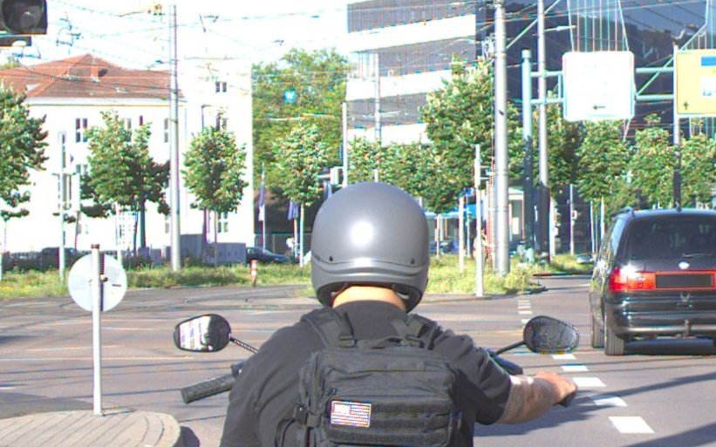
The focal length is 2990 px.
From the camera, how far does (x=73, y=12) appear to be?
15.0m

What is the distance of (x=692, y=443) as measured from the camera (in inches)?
806

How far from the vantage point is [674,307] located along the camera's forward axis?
33174mm

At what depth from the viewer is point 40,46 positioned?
1498 centimetres

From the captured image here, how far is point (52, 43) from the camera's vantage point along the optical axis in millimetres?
15127

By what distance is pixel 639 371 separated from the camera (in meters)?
29.6

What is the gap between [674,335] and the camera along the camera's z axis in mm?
33323
